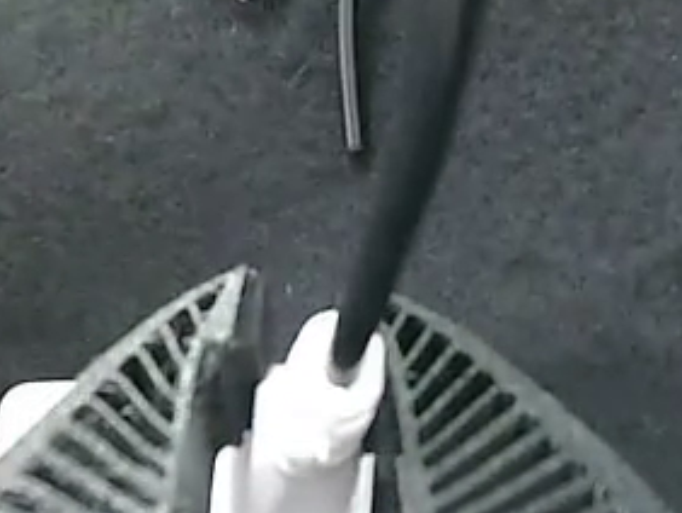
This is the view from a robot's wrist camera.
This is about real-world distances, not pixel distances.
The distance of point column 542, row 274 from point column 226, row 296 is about 4.5 centimetres.
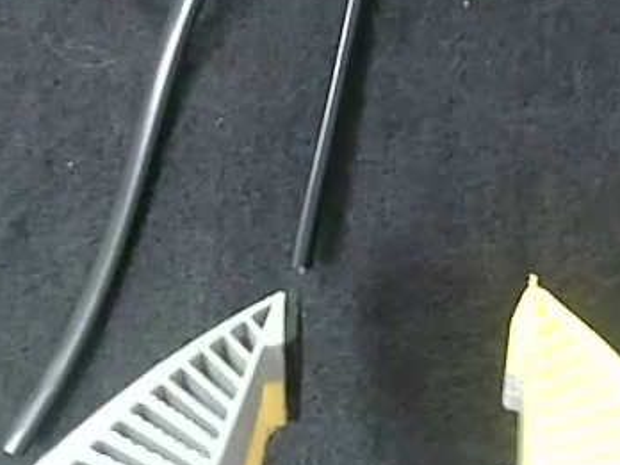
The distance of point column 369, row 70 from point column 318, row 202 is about 2.3 centimetres.
